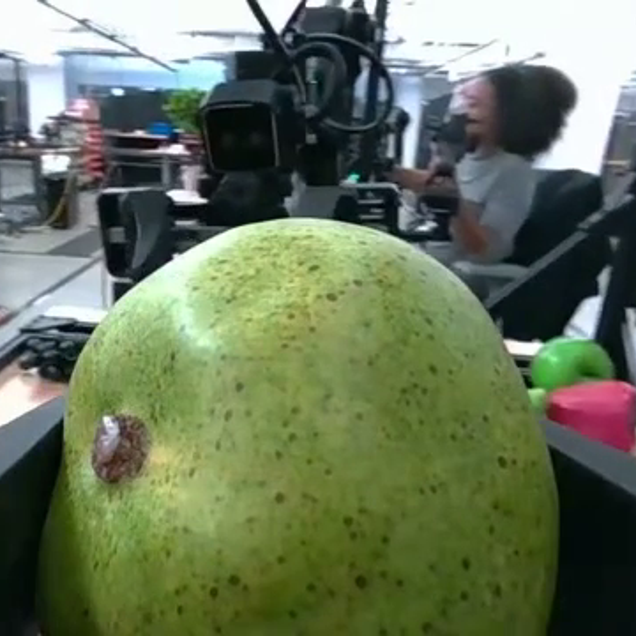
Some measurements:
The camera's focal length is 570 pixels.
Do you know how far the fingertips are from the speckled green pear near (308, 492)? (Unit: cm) 4.7 centimeters
